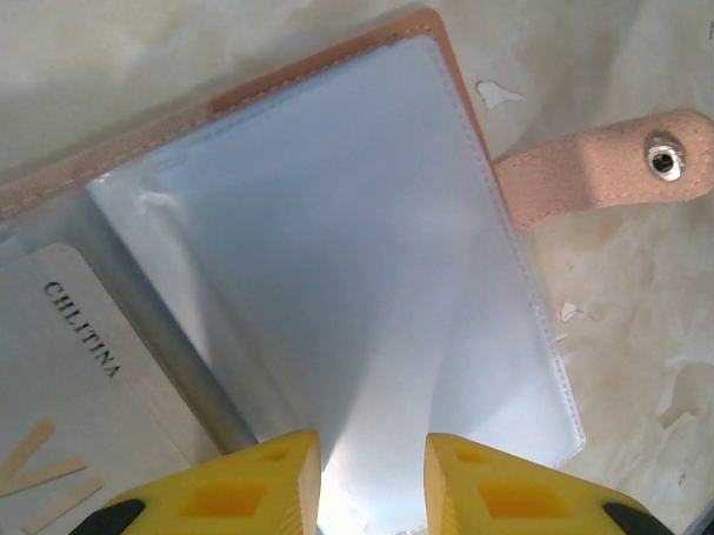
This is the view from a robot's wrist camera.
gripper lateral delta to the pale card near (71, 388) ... Left by 4.9 centimeters.
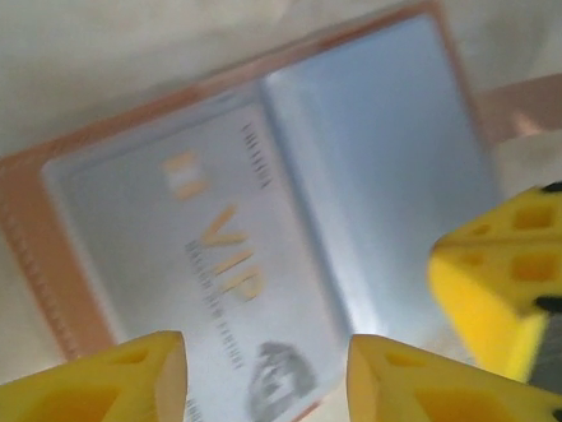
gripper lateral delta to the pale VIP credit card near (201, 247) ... Left by 1.7 centimeters.
